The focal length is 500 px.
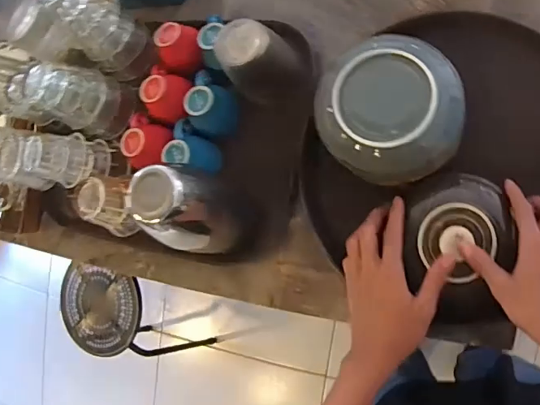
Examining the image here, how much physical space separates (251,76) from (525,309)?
1.261ft

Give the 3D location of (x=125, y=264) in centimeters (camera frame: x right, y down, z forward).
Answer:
(-19.5, 7.9, 64.3)

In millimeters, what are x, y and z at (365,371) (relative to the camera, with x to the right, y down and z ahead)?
(84, 153, 427)

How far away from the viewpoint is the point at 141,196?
420 millimetres

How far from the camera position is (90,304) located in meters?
1.280

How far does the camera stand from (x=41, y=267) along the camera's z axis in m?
2.006

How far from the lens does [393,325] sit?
0.436 meters

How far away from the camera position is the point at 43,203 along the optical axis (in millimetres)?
720

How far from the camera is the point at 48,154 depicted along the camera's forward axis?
57.5 cm

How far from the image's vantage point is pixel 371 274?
46.2cm

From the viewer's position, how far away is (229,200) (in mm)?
581

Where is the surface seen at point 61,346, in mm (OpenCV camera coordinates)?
(-904, 585, 1924)

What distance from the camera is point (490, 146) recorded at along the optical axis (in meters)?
0.477
